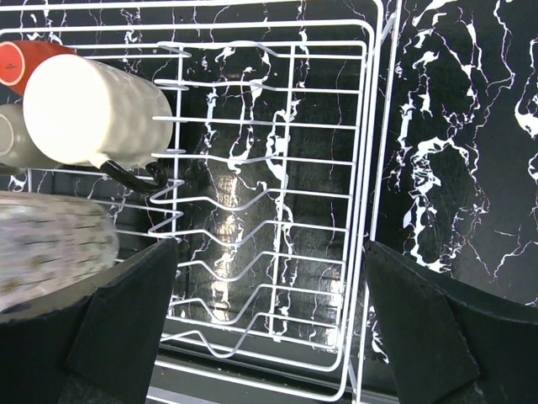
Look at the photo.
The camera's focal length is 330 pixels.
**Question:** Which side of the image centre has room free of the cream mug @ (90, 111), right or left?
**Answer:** right

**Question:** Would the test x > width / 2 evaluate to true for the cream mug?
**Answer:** no

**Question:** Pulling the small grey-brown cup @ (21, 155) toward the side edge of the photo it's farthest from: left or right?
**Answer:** right

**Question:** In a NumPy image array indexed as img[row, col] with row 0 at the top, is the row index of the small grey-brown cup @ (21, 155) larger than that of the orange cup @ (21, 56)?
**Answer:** yes

